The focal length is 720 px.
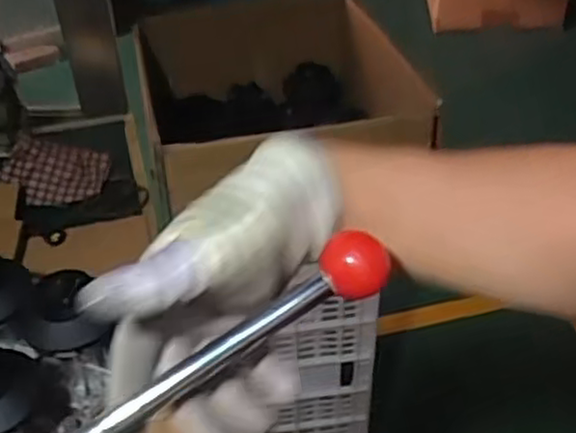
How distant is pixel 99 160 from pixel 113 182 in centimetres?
4.5

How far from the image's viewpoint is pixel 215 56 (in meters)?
1.365

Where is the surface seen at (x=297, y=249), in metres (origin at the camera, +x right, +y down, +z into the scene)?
(0.005, 0.017, 0.378)

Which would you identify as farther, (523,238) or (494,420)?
(494,420)

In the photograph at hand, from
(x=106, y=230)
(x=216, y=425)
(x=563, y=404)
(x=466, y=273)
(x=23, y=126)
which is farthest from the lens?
(x=563, y=404)

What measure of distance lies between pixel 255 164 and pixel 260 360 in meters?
0.103

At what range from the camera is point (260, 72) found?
4.612 feet

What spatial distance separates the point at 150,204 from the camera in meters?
1.122

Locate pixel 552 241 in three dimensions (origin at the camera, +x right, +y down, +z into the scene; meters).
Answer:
(0.137, 0.013, 0.385)

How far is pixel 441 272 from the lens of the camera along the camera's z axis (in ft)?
1.302

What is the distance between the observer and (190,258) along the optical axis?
32.9 cm

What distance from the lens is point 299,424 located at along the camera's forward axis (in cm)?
143.3

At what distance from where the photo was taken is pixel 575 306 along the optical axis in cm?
39.6

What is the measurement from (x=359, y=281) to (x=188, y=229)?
88mm

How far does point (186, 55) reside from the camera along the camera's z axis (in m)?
1.347

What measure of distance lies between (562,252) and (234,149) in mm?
646

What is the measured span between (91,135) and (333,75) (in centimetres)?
50.3

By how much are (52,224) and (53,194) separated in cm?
4.9

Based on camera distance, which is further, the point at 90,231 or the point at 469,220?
the point at 90,231

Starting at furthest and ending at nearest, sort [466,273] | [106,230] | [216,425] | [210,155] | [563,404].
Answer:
1. [563,404]
2. [106,230]
3. [210,155]
4. [466,273]
5. [216,425]

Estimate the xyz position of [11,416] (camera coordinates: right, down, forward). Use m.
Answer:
(-0.261, 0.187, 0.661)

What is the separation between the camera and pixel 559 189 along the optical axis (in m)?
0.390
